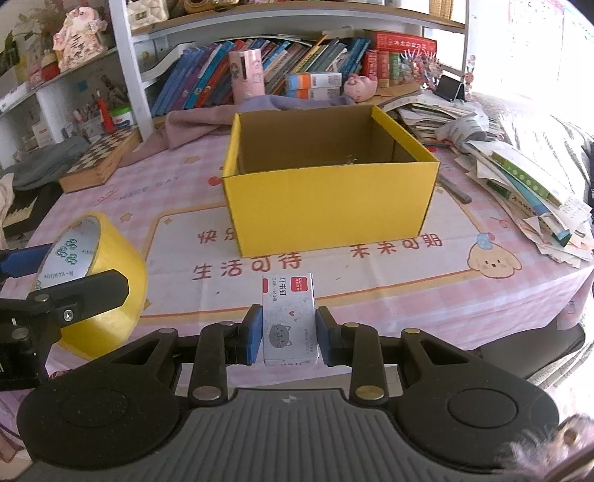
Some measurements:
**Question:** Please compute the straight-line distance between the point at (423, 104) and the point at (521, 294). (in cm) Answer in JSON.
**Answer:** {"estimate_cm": 47.9}

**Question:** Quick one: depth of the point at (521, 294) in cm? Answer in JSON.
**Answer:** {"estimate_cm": 27.6}

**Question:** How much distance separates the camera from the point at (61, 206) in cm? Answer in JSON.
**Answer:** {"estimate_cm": 50.2}

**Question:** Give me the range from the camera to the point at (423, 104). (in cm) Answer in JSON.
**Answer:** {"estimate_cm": 53.6}

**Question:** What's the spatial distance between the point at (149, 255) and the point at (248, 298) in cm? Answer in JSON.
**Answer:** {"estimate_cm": 17.3}

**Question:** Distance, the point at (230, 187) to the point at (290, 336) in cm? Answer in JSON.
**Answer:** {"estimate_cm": 19.0}

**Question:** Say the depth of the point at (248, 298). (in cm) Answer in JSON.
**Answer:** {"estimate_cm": 30.9}

